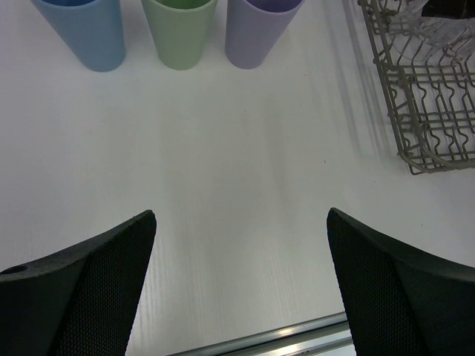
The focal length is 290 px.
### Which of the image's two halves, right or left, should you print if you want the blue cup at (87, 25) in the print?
left

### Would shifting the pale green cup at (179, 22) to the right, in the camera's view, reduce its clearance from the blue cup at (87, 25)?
no

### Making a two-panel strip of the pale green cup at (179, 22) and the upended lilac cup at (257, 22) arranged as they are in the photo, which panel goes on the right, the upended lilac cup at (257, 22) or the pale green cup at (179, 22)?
the upended lilac cup

